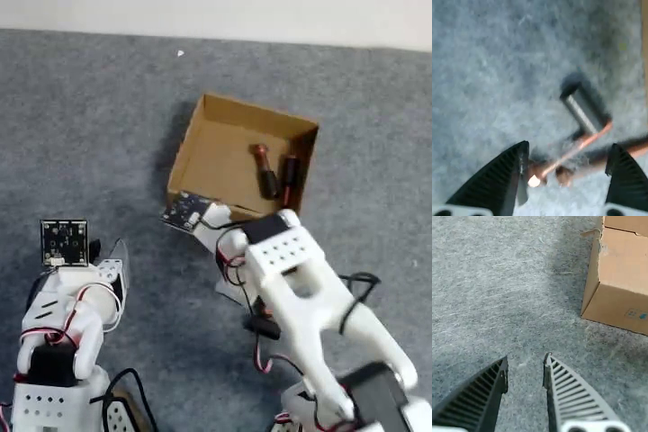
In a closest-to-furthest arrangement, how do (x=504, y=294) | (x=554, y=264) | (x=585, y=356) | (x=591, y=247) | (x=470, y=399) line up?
(x=470, y=399), (x=585, y=356), (x=504, y=294), (x=554, y=264), (x=591, y=247)

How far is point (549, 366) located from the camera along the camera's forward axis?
0.116m

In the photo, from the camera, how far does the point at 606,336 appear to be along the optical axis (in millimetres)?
210

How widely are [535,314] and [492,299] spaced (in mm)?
46

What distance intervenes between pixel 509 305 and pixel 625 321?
0.349 feet

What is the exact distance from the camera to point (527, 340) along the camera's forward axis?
0.199 metres

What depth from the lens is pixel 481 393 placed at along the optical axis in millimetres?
97

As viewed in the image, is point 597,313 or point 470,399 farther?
point 597,313

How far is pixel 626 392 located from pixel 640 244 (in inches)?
7.19

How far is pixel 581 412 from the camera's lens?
3.35 inches

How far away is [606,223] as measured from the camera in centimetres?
28.8

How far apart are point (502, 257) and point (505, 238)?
0.111ft

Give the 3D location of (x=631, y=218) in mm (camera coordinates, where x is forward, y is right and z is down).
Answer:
(278, 107, -124)

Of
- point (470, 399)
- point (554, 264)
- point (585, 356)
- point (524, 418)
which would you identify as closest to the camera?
point (470, 399)

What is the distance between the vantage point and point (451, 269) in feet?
0.766

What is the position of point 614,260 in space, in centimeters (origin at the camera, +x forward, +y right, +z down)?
(25.9, 8.2, -7.0)

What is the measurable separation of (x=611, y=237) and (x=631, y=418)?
0.205 meters

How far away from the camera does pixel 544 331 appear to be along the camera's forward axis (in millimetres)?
205

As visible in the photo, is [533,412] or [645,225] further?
[645,225]

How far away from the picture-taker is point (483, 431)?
3.31 inches

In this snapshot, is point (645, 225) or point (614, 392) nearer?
point (614, 392)

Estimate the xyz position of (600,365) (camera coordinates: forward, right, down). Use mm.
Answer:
(194, 50, 35)

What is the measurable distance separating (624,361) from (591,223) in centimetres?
19.2
